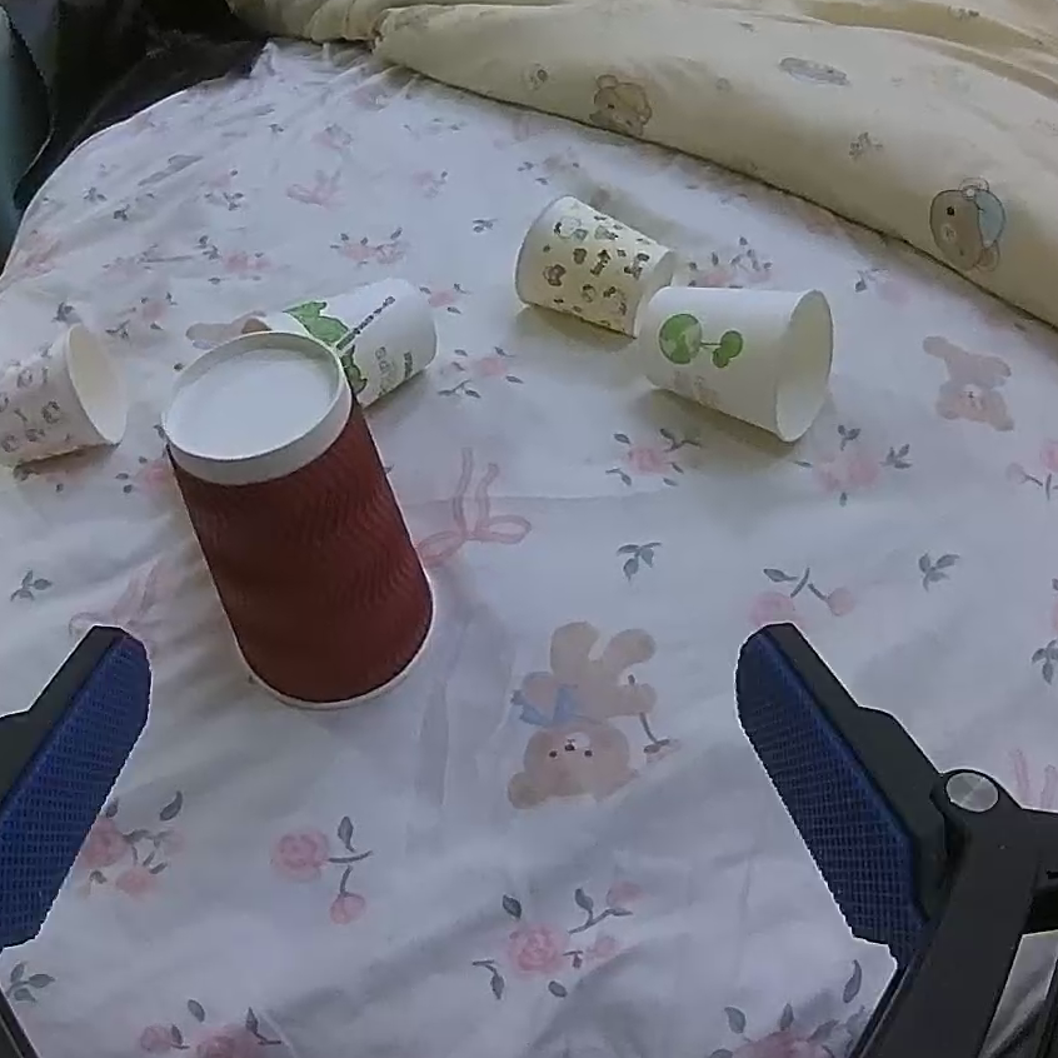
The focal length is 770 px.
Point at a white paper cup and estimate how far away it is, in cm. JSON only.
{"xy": [747, 353], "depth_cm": 32.1}
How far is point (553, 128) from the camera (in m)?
0.61
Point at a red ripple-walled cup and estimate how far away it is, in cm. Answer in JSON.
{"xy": [302, 534], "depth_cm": 23.3}
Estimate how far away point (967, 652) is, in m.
0.24
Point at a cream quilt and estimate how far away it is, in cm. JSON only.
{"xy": [983, 81], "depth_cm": 45.7}
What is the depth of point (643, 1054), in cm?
16.2
